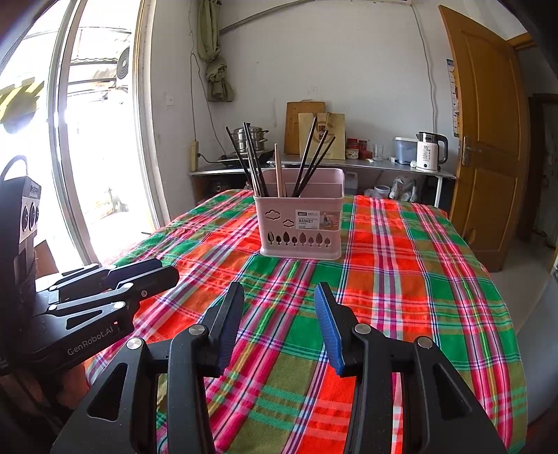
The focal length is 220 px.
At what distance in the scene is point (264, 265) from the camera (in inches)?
14.08

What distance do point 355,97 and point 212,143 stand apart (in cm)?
122.9

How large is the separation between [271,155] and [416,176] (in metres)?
1.134

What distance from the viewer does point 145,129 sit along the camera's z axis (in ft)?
3.707

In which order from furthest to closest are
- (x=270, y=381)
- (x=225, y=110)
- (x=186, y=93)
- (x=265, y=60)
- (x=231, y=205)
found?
(x=225, y=110), (x=265, y=60), (x=186, y=93), (x=231, y=205), (x=270, y=381)

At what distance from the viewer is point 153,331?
231mm

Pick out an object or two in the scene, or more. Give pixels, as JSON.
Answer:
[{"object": "bright window", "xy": [87, 139]}]

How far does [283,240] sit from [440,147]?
1.233 metres

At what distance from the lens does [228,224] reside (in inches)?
20.38

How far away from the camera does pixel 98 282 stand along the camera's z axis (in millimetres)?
131

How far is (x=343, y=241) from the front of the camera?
41.2 cm

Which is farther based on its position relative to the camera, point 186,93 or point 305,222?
point 186,93

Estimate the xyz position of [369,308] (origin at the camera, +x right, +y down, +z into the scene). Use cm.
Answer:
(12.2, 9.8, 25.2)

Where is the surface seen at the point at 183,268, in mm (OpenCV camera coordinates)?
(-170, 61, 360)

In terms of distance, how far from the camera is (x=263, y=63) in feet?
4.569

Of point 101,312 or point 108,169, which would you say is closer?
point 101,312

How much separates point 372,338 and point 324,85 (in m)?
1.788

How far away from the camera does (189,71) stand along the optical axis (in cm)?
121.0
